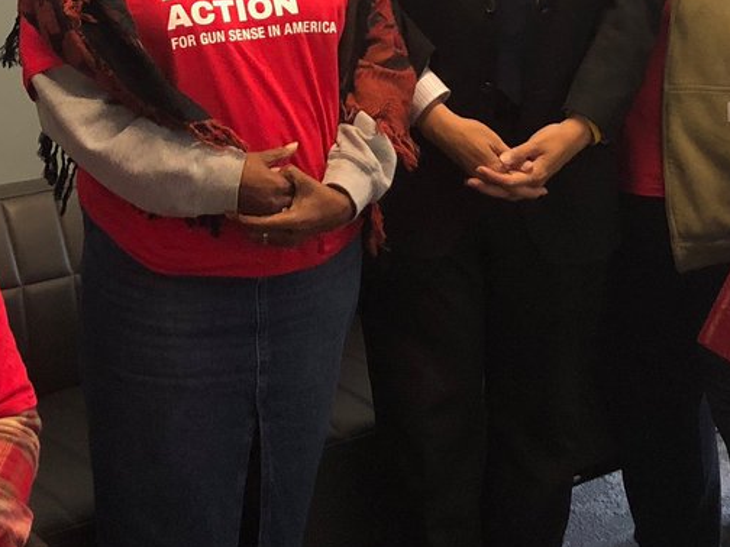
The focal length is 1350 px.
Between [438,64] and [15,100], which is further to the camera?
[15,100]

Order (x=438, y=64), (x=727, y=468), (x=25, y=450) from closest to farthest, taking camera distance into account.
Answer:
(x=25, y=450)
(x=438, y=64)
(x=727, y=468)

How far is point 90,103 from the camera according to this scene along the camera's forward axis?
1600 millimetres

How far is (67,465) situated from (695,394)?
40.4 inches

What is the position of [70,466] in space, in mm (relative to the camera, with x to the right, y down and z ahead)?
(-458, 298, 2117)

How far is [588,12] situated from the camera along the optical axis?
6.21ft

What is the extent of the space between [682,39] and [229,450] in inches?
34.6

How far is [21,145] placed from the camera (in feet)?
8.71

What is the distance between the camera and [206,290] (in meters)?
1.69

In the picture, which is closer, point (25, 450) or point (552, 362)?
point (25, 450)

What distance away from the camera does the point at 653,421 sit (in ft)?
7.53

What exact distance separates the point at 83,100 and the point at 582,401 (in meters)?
0.90

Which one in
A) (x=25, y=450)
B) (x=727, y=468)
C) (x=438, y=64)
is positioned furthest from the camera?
(x=727, y=468)

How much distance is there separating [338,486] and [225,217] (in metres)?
0.72

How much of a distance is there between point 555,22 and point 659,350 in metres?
0.62

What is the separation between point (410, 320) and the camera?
1.96 meters

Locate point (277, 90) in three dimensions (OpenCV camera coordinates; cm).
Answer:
(-11, -23, 165)

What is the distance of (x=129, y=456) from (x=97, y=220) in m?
0.30

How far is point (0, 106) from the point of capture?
103 inches

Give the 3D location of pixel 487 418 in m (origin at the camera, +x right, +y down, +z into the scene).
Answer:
(0.19, 0.22, 2.09)

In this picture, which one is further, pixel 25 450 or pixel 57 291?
pixel 57 291

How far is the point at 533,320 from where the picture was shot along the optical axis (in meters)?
1.98

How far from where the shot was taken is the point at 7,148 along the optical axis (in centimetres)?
264
